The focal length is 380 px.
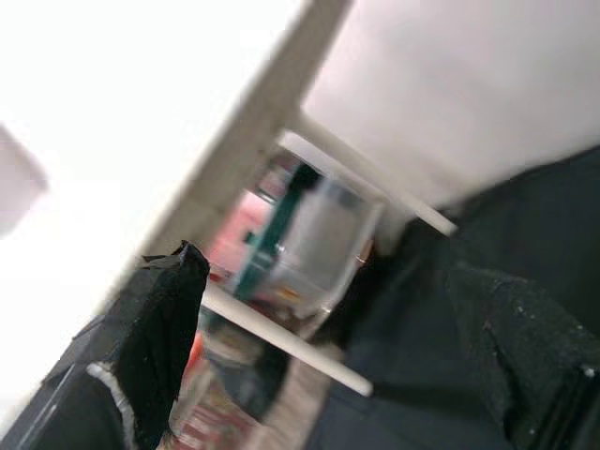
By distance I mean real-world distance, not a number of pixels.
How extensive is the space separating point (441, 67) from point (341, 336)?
59.1cm

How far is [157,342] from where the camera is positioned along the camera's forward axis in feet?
0.231

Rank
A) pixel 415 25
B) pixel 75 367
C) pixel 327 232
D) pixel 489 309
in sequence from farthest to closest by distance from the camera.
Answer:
pixel 327 232
pixel 415 25
pixel 489 309
pixel 75 367

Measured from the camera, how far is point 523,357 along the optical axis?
72 mm

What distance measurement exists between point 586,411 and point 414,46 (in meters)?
0.554

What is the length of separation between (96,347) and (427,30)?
1.829ft

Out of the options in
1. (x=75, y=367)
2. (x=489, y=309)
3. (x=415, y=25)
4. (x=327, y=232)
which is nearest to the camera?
(x=75, y=367)

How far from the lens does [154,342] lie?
7.0cm

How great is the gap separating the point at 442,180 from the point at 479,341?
749 mm

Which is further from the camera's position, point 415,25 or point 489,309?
point 415,25

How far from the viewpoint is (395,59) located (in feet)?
1.835

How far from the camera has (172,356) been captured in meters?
0.078

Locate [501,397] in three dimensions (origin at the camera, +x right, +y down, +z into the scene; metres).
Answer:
(0.041, 0.036, 0.079)

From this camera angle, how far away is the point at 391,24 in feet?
1.698

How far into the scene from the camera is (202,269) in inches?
3.82

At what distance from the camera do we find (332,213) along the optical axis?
817 mm

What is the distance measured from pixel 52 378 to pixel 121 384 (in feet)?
0.033

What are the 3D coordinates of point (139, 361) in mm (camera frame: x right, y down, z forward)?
(-28, 24, 66)

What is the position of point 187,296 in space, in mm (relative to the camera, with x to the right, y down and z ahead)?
(-26, 17, 86)

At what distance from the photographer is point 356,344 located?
852 mm

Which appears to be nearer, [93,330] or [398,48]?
[93,330]

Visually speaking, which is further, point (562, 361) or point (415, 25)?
point (415, 25)

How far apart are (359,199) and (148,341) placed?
78.8 centimetres
